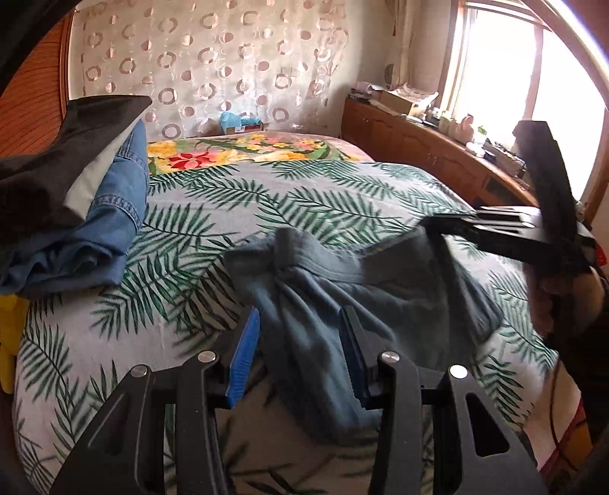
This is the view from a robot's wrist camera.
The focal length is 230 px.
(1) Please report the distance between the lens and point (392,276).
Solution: 17.7 centimeters
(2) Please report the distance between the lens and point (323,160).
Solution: 39.0 centimeters
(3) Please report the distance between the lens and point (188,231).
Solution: 22.3 centimeters
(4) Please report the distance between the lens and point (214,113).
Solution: 158.1 centimeters
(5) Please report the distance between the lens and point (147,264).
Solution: 18.6 centimeters
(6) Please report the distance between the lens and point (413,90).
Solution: 146.2 centimeters
